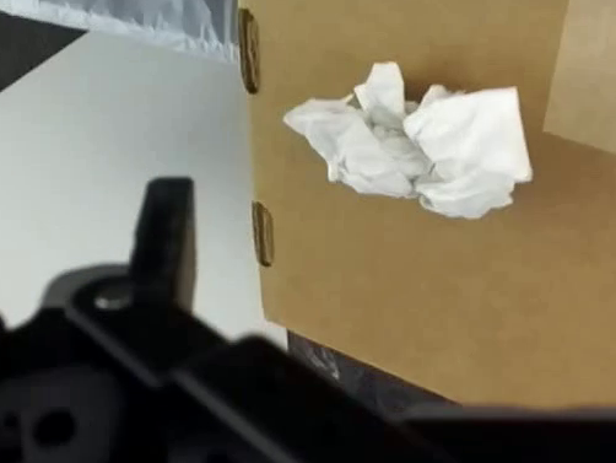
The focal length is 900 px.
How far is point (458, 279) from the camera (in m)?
0.350
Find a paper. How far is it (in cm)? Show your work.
Position in the image: (432, 150)
Opposite edges: (289, 112), (529, 162)
Apparent size = sqrt((529 - 289)^2 + (162 - 112)^2) = 245 px
Actual size ≈ 7.6 cm
Depth = focal length * actual size / apparent size = 900 * 7.6 / 245 = 27.9 cm
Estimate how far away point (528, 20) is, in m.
0.276
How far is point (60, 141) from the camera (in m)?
1.019
